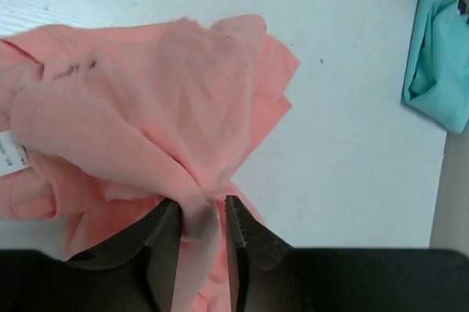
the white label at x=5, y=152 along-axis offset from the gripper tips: 5.6 cm.
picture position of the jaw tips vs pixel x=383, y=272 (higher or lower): Higher.
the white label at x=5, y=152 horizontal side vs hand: Left.
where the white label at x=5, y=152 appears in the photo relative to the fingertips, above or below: Above.
